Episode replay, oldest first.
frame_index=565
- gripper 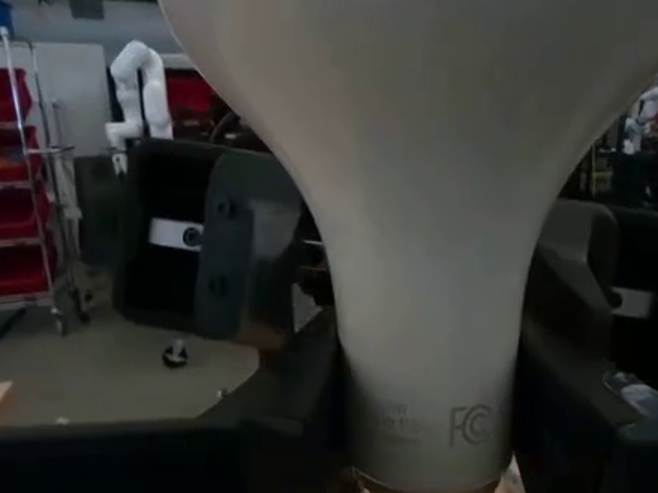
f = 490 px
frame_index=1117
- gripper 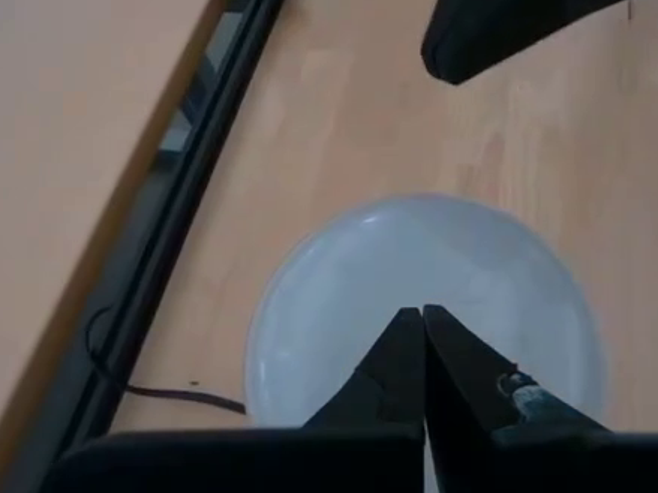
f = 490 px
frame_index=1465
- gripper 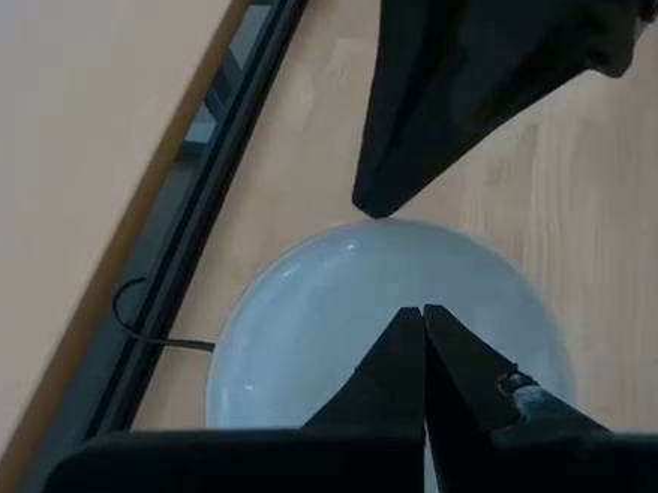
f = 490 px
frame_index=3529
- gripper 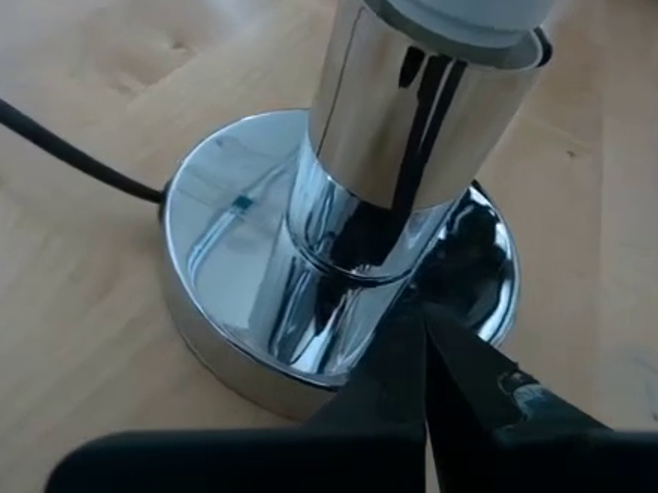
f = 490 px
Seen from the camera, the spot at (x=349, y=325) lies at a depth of 0.1 m.
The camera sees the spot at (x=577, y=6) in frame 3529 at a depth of 0.4 m.
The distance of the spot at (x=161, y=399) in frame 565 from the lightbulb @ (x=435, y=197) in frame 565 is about 2.6 m.
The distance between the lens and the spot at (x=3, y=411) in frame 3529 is 0.1 m.
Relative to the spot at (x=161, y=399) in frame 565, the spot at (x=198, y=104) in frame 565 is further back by 1.3 m.
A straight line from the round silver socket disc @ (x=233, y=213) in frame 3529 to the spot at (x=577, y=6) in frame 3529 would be 0.4 m long.
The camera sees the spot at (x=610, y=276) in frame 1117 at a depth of 0.3 m.
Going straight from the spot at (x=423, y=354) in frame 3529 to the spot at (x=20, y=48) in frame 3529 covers 0.2 m.
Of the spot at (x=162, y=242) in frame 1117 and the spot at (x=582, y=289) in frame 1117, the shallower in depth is the spot at (x=582, y=289) in frame 1117.
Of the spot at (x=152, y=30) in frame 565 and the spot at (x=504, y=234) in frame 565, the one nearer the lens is the spot at (x=504, y=234) in frame 565.
